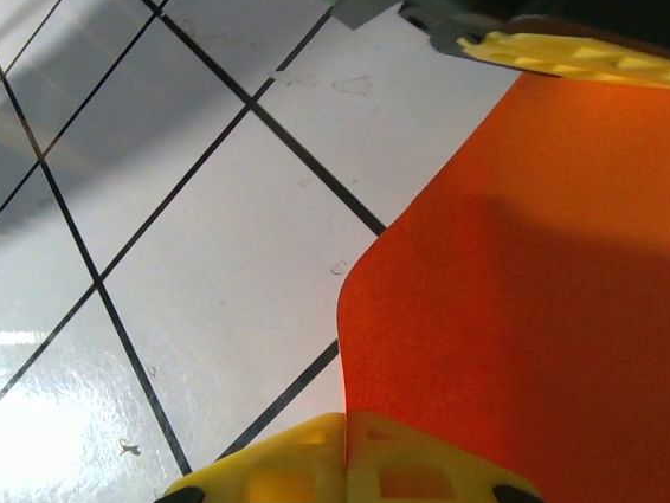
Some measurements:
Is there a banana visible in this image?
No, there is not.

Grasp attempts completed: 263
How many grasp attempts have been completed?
A total of 263 grasp attempts have been completed.

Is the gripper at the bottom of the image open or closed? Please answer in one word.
Closed

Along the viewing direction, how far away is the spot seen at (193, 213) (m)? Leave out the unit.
0.185

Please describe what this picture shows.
The picture shows yellow gripper fingers at the edge of a bright orange sheet, which lies over a glossy white surface crossed by dark lines.

